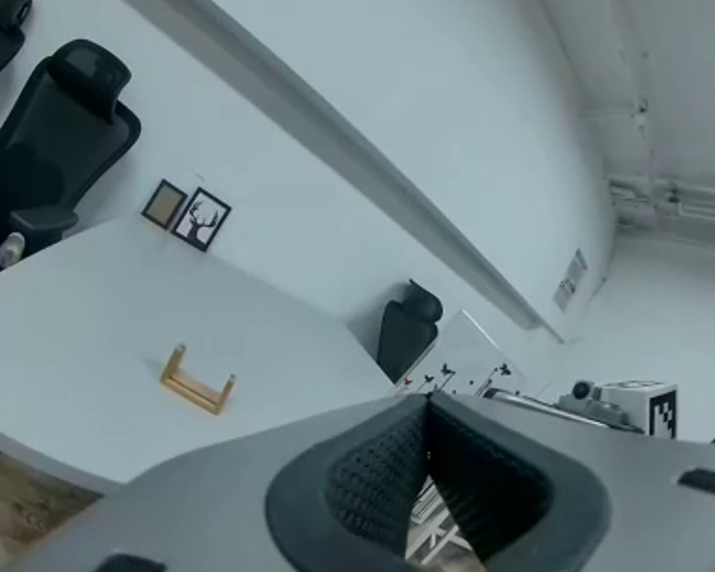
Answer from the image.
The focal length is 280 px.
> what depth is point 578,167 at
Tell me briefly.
Its depth is about 163.7 cm.
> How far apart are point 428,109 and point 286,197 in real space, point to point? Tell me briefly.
approx 71.4 cm
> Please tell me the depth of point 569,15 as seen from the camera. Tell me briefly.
I'd say 100.0 cm.
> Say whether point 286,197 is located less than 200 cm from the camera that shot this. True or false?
True.
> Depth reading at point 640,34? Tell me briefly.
Maybe 81.0 cm.
